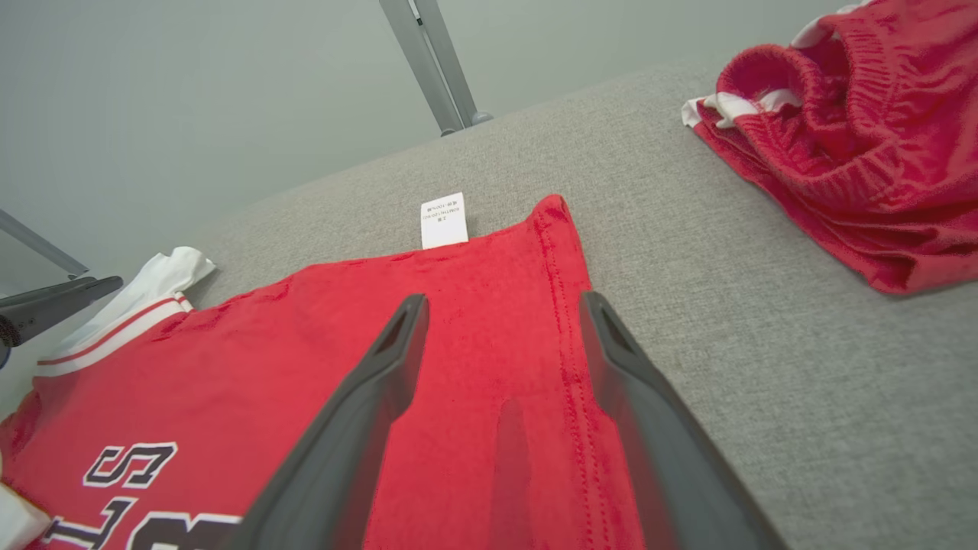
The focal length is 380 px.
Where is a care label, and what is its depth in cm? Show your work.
Position in the image: (443, 211)
Edge pixels: (421, 223), (464, 218)
Apparent span = √((464 - 421)² + (223 - 218)²) = 43 px
Actual span ≈ 2.5 cm
Depth = focal length × actual span / apparent span = 380 × 2.5 / 43 = 22.1 cm
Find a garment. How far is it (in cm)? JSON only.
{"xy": [837, 117], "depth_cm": 15.4}
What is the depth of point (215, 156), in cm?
68.8
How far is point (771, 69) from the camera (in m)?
0.181
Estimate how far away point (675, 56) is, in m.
0.579
